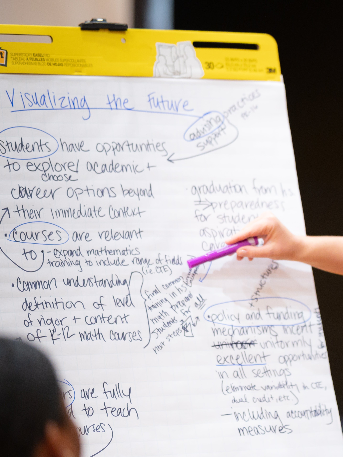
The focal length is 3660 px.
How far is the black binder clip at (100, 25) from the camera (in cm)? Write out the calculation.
Edge pixels: (78, 24), (127, 25)
Real size: about 9.5 cm
Apparent size = sqrt((127 - 78)^2 + (25 - 24)^2) = 49 px
Distance = focal length * real size / apparent size = 3660 * 9.5 / 49 = 709.6 cm
